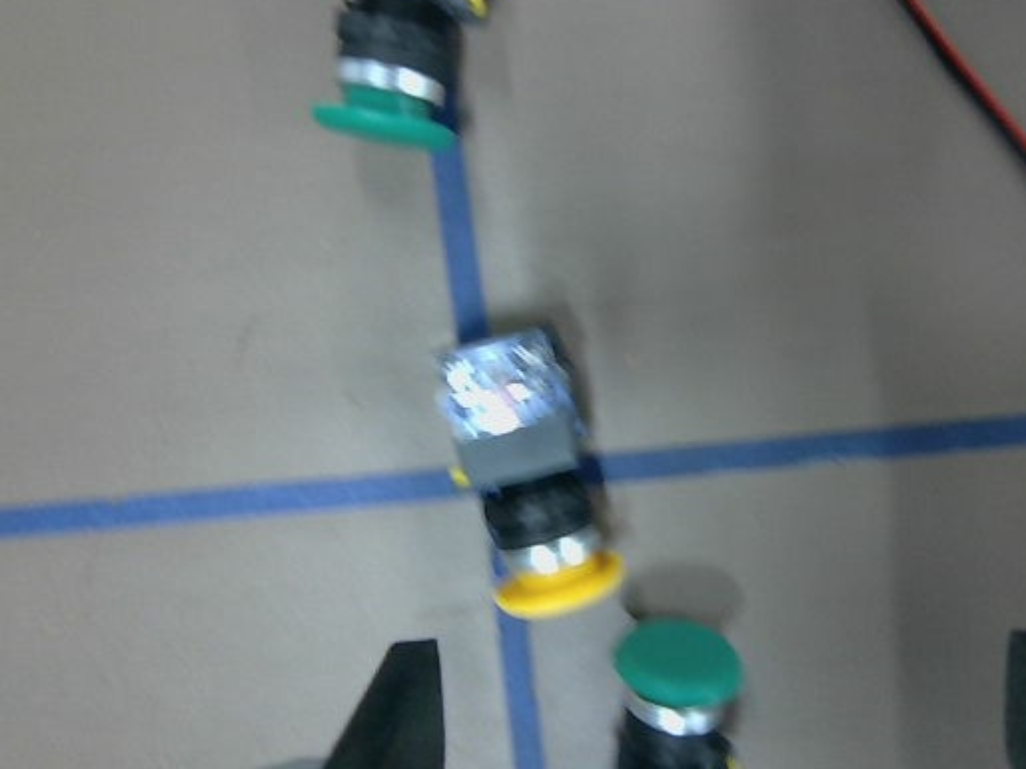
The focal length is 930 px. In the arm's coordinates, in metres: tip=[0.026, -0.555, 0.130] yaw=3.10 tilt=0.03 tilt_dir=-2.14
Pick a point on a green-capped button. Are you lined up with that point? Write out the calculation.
Green-capped button: at (675, 674)
Going straight down, the gripper lands at: (681, 473)
Error right in the picture ≈ -0.004 m
Error up in the picture ≈ -0.051 m
Picture right, in the arm's axes = (cos(yaw), sin(yaw)) = (cos(3.10), sin(3.10)) = (-0.999, 0.042)
Picture up, in the arm's axes = (-sin(yaw), cos(yaw)) = (-0.042, -0.999)
Move = error right · picture right + error up · picture up = -0.004 · (-0.999, 0.042) + (-0.051) · (-0.042, -0.999) = (0.006, 0.051) m
Goal = tip + move = (0.026, -0.555) + (0.006, 0.051) = (0.032, -0.504) m
Length of the move = √(0.006² + 0.051²) = 0.051 m
Lined up (within 0.02 m)? 0.051 ≥ 0.02, so no
